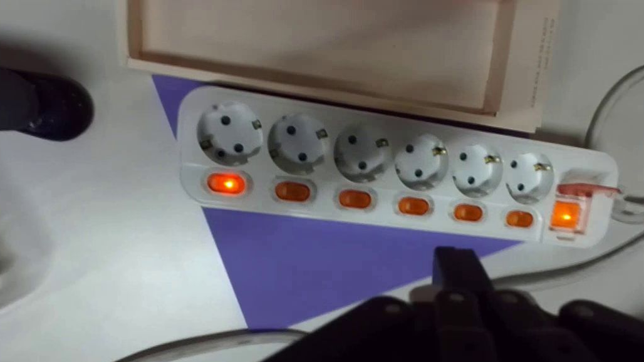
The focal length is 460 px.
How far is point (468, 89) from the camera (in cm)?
35.0
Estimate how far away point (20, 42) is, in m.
0.284
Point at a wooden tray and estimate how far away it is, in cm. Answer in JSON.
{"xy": [445, 60], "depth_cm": 34.2}
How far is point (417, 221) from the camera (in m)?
0.327
